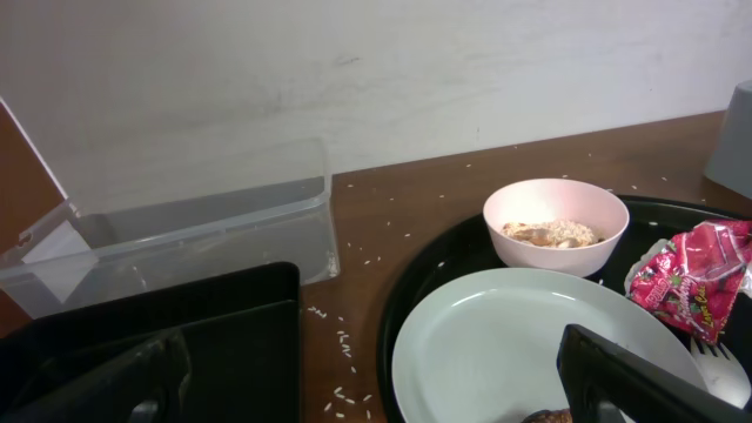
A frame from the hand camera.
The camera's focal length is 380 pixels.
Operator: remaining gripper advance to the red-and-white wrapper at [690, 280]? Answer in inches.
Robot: 6.5 in
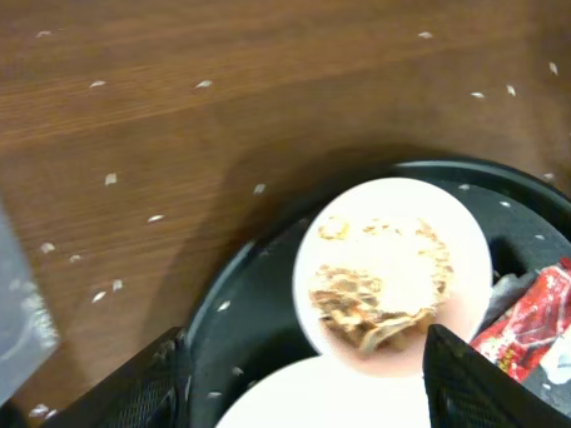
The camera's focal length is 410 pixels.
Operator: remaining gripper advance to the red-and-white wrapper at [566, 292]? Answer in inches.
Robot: 5.9 in
